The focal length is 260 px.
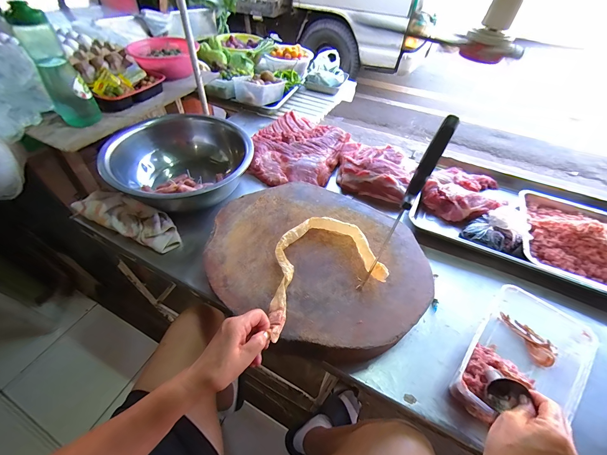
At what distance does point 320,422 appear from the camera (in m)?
0.748

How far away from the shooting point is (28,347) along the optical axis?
1054 millimetres

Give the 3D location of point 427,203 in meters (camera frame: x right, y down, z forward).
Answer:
(0.361, -0.071, 0.757)

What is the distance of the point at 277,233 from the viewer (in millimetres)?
574

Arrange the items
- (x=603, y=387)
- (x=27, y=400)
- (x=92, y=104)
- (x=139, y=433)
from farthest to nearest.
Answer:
(x=27, y=400)
(x=92, y=104)
(x=603, y=387)
(x=139, y=433)

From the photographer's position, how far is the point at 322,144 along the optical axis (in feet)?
2.883

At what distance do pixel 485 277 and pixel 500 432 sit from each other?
389mm

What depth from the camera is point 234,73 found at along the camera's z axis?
1.137 m

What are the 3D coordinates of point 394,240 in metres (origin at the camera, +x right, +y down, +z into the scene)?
(0.201, 0.029, 0.577)

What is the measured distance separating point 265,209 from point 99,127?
502mm

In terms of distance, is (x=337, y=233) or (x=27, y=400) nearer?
(x=337, y=233)

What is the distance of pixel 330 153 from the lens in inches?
33.97

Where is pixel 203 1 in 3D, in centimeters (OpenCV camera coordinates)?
(-49.8, -112.1, 129.1)

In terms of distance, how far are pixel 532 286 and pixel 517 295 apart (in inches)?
4.71

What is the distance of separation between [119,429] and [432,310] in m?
0.572

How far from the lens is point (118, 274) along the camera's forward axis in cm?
119.1

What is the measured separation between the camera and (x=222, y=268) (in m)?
0.502

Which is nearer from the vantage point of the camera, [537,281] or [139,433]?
[139,433]

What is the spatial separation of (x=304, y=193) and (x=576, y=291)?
675 mm

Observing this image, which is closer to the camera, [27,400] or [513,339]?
[513,339]

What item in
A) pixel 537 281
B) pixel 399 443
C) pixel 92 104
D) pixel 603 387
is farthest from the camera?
pixel 92 104

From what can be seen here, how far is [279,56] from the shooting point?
4.535 ft

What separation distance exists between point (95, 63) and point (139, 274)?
0.852 m
